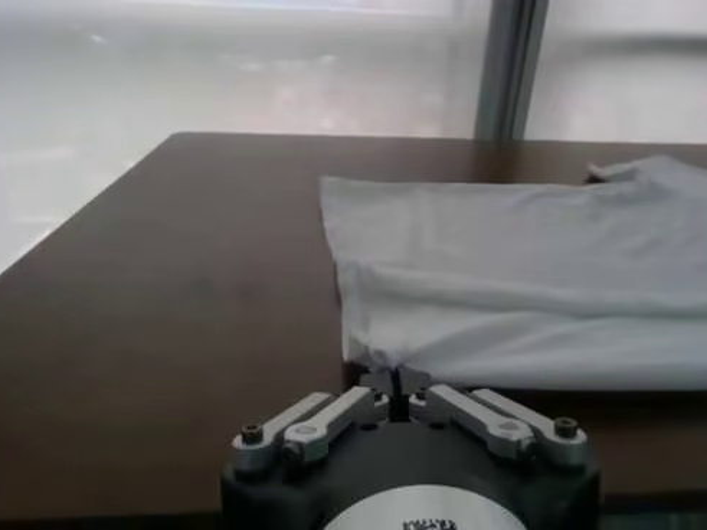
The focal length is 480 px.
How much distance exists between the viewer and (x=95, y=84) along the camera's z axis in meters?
0.873

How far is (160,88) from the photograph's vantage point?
2.877 ft

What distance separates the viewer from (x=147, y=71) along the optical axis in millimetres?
861

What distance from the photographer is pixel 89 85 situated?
87.4 cm

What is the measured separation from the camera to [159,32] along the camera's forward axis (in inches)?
32.64

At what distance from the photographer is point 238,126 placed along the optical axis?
0.906m

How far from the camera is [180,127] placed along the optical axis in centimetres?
90.9
